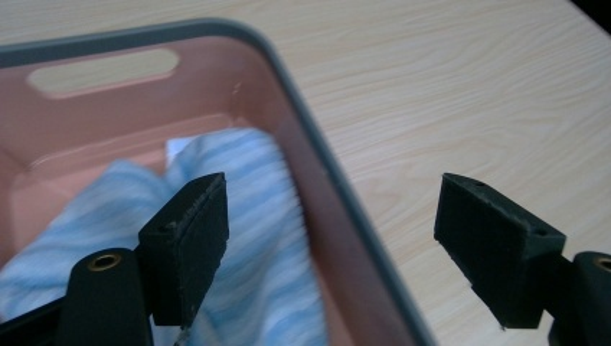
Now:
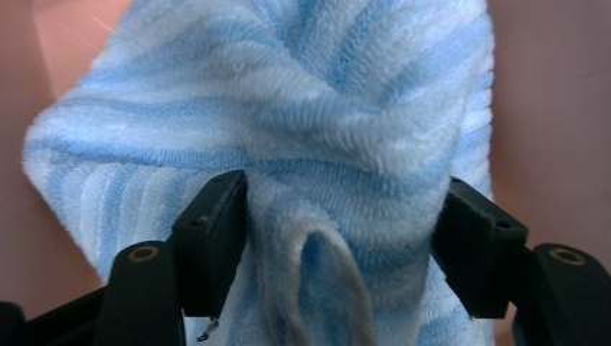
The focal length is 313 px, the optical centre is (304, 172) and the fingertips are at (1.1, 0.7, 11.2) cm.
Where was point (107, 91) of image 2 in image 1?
[58, 240]
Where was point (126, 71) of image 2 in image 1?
[72, 226]
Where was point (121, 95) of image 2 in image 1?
[67, 242]
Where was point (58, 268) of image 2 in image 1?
out of view
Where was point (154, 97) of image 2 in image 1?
[88, 241]
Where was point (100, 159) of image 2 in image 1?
[47, 287]
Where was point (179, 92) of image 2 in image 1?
[103, 237]
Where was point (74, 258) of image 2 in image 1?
out of view
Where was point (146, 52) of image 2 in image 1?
[87, 213]
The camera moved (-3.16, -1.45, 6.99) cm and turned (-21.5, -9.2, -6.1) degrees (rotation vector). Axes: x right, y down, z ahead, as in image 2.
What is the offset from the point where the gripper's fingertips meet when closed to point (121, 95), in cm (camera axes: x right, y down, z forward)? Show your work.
Same point in image 1: (67, 242)
Lens distortion: small
With the camera's turn undone = (67, 242) rotated by (21.5, 9.2, 6.1) degrees = (138, 101)
Disparity in x = 138 − 121 = 17 px
Pixels from centre = 138 − 304 = -166 px
Depth = (focal length × move right − pixels from centre × move ahead) ÷ disparity = (313 × (-3.16) − (-166) × 6.99) ÷ 17 = (-989.08 − (-1160.34)) ÷ 17 = 171.26 ÷ 17 = 10.1 cm
Right of the camera = (x − centre x) × depth ÷ focal length = (121 − 304) × 10.1 ÷ 313 = -5.9 cm
Down from the camera = (y − centre y) × depth ÷ focal length = (95 − 172) × 10.1 ÷ 313 = -2.5 cm
Offset = (right, down, depth) − fingertips = (-5.9, -2.5, 10.1) − (1.1, 0.7, 11.2) = (-7.0, -3.2, -1.1) cm
Between the fingers? no
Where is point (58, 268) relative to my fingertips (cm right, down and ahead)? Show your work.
Same point in image 1: out of view, so can't triangulate
Depth ≈ 11.5 cm
Right of the camera = (x − centre x) × depth ÷ focal length = (58 − 304) × 11.5 ÷ 313 = -9.0 cm
Down from the camera = (y − centre y) × depth ÷ focal length = (268 − 172) × 11.5 ÷ 313 = 3.5 cm
Offset = (right, down, depth) − fingertips = (-9.0, 3.5, 11.5) − (1.1, 0.7, 11.2) = (-10.1, 2.8, 0.3) cm
Between the fingers? no
